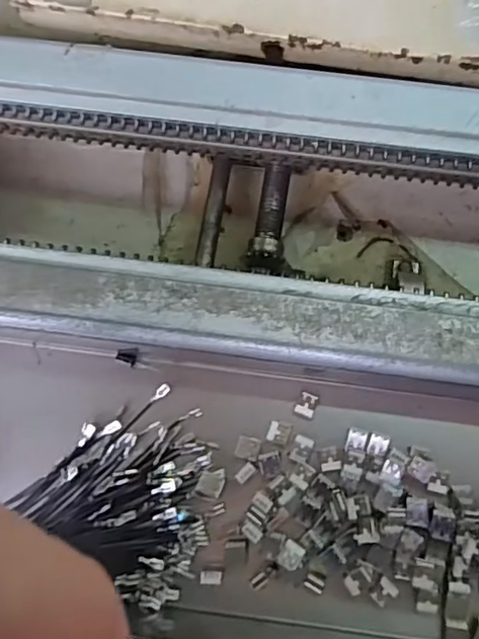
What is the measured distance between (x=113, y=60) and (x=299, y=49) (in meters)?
0.129

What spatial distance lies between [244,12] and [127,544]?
363 millimetres

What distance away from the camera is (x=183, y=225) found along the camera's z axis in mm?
499

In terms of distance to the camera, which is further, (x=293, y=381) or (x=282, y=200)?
(x=282, y=200)

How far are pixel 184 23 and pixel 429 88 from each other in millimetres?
181

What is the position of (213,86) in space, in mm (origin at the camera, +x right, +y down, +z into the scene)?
(-17, -158, 388)

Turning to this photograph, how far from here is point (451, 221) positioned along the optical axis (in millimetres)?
467

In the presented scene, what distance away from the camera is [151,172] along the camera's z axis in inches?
19.84

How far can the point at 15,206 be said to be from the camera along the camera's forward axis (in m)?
0.524

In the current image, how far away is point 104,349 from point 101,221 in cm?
13.2

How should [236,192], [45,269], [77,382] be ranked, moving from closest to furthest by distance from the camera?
[45,269]
[77,382]
[236,192]

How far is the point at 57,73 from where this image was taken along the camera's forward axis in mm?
403

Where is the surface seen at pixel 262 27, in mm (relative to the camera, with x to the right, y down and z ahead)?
(16, -209, 403)

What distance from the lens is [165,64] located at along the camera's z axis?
0.395 m

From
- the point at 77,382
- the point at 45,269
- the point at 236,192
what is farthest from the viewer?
the point at 236,192

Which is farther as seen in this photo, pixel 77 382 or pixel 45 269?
pixel 77 382

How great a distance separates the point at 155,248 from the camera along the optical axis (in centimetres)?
49.4

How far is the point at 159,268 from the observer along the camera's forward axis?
1.248 feet

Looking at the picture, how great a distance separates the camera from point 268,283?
0.369 meters

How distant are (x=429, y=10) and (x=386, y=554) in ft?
1.208

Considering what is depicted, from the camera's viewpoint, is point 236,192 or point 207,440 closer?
point 207,440

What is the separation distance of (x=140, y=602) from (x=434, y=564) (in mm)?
180

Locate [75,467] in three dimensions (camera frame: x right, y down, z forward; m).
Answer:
(-0.103, 0.092, 0.414)
